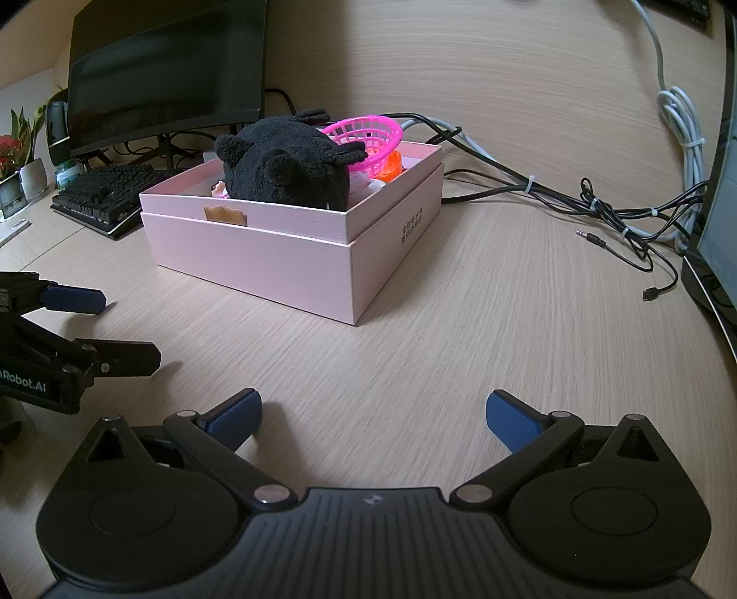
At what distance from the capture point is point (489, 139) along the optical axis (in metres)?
0.366

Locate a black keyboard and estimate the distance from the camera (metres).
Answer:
(101, 189), 0.370 metres

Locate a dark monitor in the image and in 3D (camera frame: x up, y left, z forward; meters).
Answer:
(166, 69), at (0.371, 0.317, 0.350)

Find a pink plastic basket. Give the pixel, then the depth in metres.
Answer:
(368, 134), 0.261 metres

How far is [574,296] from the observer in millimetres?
223

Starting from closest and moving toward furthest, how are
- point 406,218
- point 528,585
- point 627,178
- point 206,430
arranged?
point 528,585 < point 206,430 < point 406,218 < point 627,178

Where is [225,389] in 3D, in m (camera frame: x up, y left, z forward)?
(-0.039, 0.076, 0.160)

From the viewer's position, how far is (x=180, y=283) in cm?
23.5

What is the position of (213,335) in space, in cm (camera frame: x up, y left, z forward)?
(-1.4, 9.8, 19.2)

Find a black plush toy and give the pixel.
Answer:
[286, 167]

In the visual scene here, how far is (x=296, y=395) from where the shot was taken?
160 millimetres

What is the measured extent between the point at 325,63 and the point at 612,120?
38.8 cm

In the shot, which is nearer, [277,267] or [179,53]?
[277,267]

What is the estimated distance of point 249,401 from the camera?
0.119 meters

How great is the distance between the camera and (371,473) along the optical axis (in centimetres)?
12.9

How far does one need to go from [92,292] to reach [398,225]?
23.3 centimetres

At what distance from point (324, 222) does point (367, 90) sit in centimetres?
35.0

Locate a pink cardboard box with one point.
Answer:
[258, 262]

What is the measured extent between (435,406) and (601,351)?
117 mm

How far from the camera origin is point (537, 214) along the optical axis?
0.342 m

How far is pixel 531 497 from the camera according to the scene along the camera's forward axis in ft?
0.169

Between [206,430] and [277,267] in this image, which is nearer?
[206,430]
